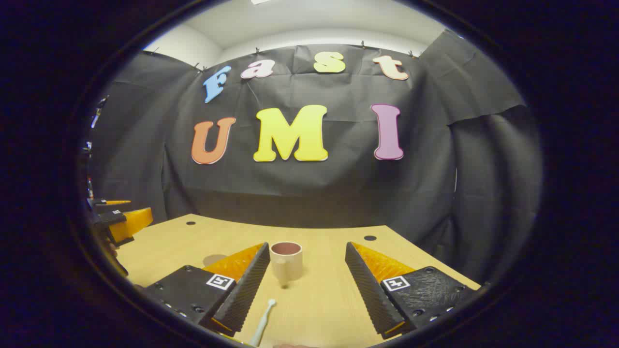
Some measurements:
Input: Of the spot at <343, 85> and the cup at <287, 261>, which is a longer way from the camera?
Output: spot at <343, 85>
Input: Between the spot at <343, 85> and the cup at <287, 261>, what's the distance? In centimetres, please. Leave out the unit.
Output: 93.3
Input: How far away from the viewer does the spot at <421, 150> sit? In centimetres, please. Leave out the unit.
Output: 62.1
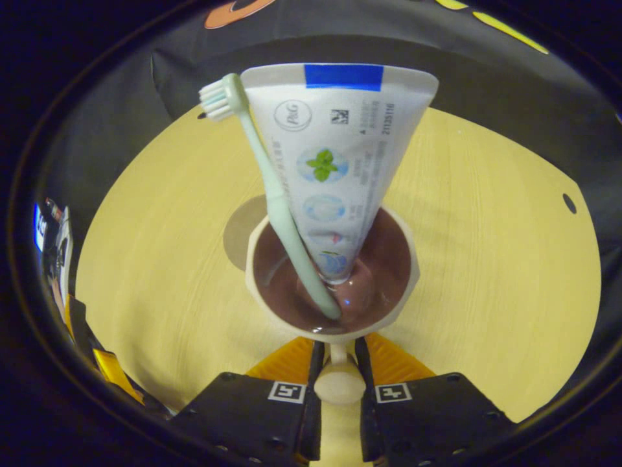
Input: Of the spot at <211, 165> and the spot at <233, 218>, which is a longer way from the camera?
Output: spot at <211, 165>
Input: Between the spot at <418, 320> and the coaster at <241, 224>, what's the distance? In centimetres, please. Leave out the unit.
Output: 20.9
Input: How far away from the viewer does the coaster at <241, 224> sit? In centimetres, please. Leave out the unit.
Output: 22.0
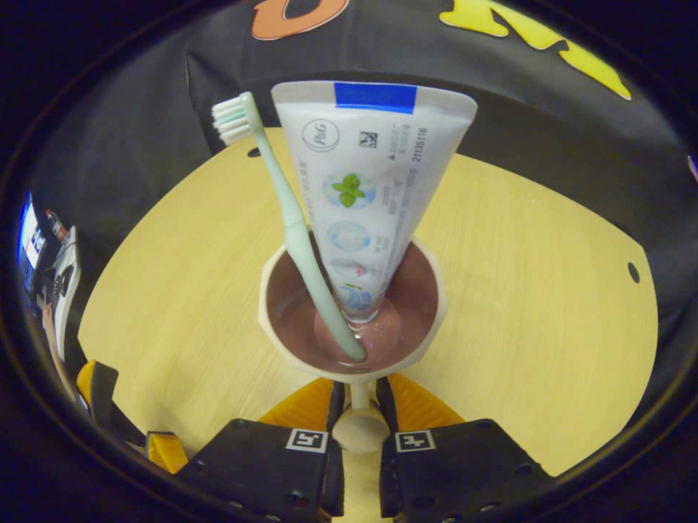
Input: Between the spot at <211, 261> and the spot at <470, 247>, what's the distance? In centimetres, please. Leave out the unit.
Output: 34.9
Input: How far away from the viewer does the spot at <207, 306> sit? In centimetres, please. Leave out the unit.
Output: 24.9
